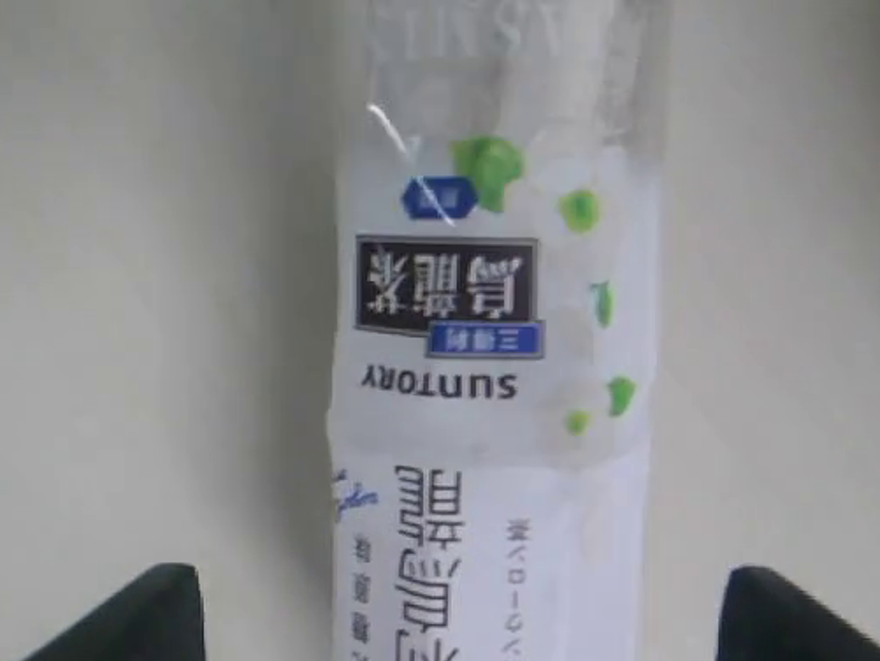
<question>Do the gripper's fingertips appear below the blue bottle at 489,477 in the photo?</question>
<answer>yes</answer>
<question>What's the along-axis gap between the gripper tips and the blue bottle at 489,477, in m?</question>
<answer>0.026</answer>
